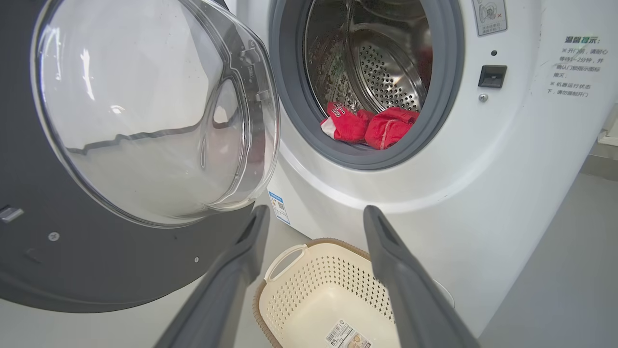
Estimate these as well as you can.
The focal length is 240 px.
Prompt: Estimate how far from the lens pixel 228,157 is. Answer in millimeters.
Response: 273

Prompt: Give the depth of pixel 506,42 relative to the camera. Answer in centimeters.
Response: 21.2

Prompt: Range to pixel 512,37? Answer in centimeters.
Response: 20.6

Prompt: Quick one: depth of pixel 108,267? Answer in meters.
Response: 0.213

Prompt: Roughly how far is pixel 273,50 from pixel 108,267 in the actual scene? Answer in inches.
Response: 15.5

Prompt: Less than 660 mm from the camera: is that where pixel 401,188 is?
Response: Yep.

